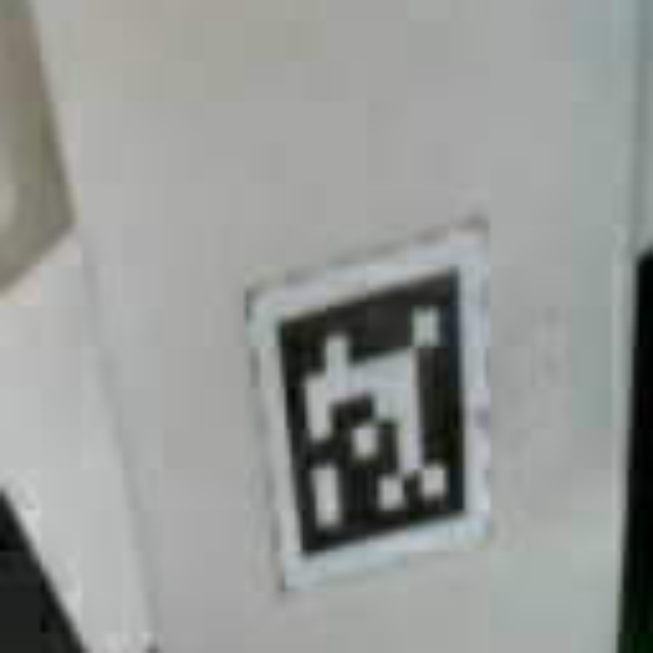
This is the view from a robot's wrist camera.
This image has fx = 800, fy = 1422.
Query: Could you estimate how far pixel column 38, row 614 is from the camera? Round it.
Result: ~12 inches.
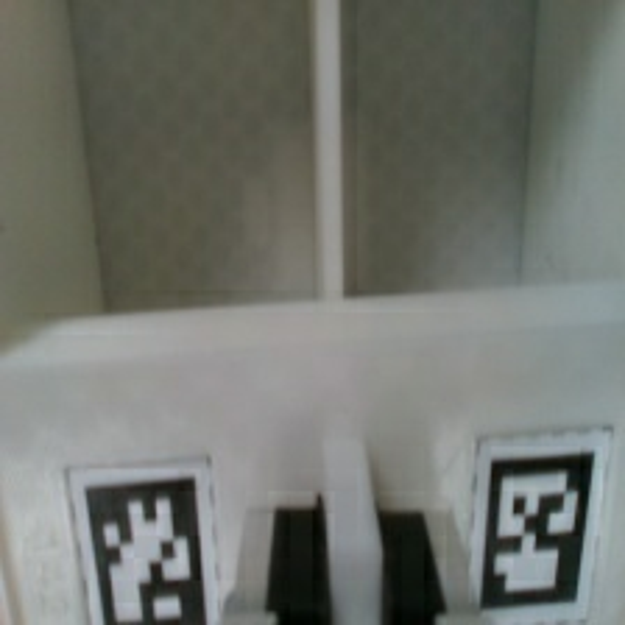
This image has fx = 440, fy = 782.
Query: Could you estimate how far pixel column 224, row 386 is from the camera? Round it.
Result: ~3 inches.
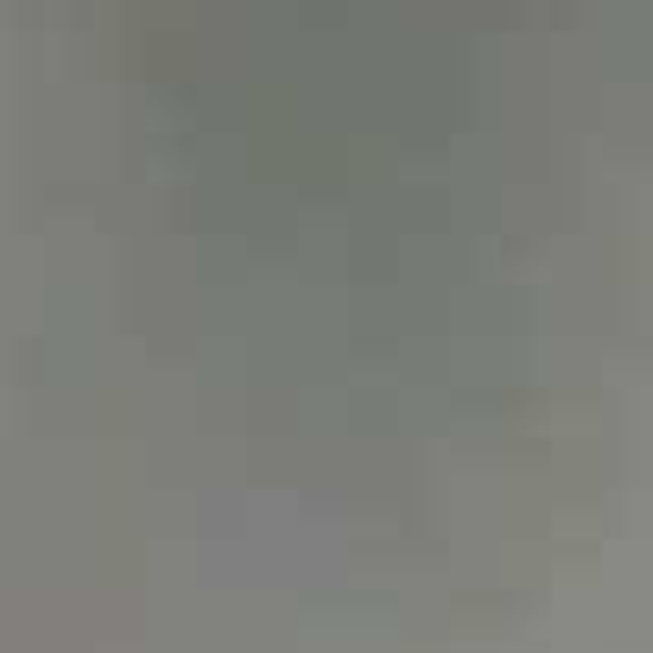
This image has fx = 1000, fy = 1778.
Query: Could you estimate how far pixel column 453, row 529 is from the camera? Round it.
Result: ~3 inches.
